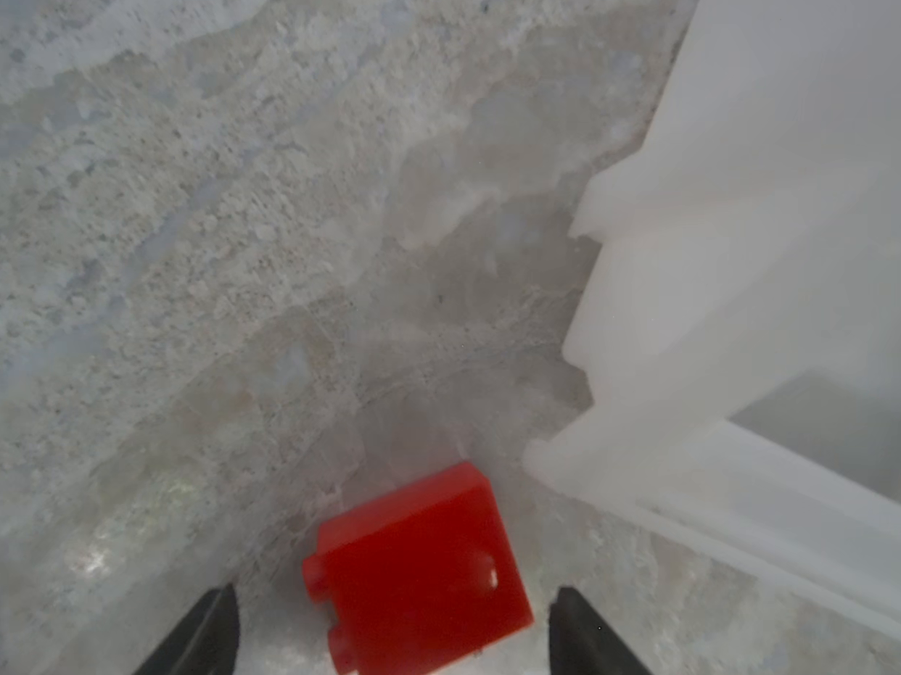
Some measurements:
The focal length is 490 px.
How far should the jaws open to grab the binned red lego at [415, 570]? Tell me briefly. Answer: Just about 3.8 centimeters.
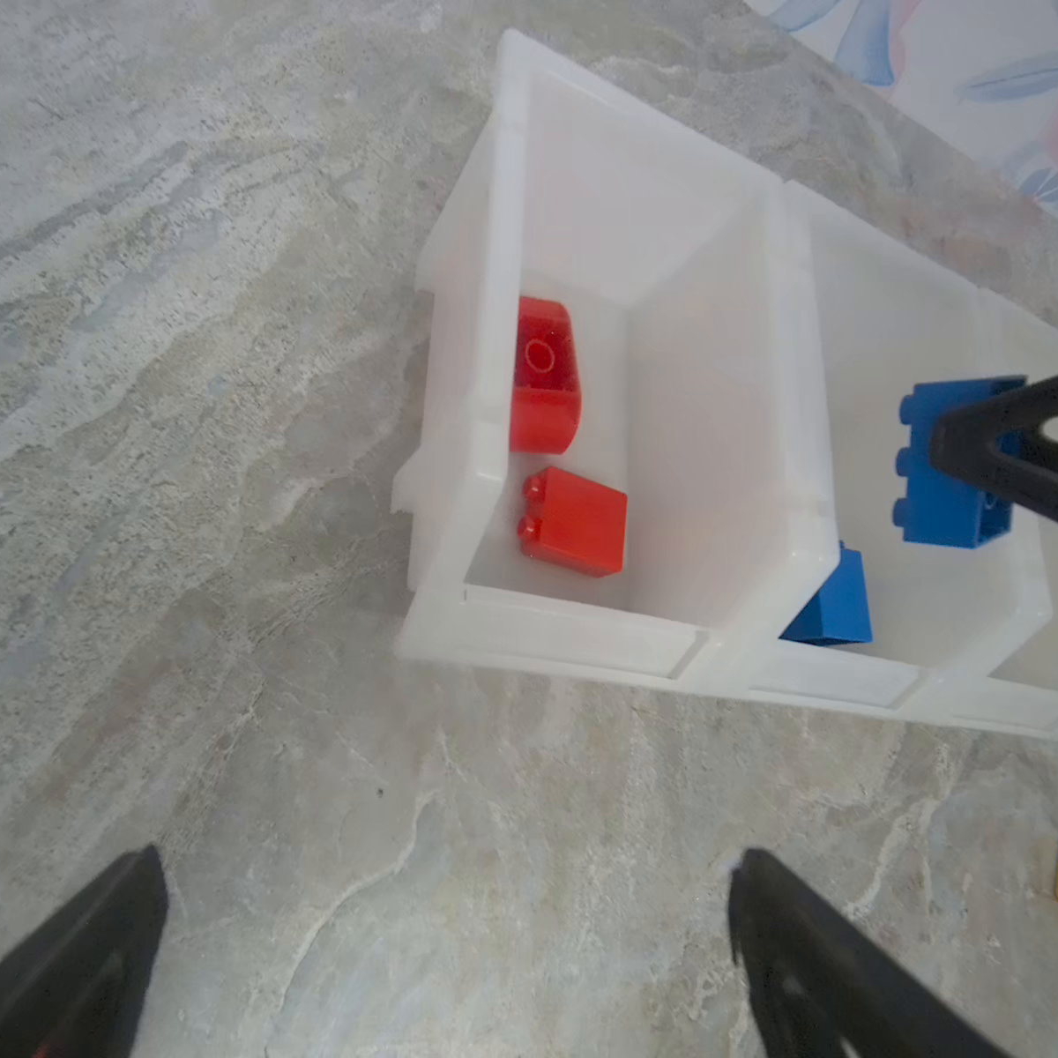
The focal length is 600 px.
How far should the jaws open to grab the red lego at [574, 512]? Tell me briefly. Answer: Just about 4.2 centimeters.
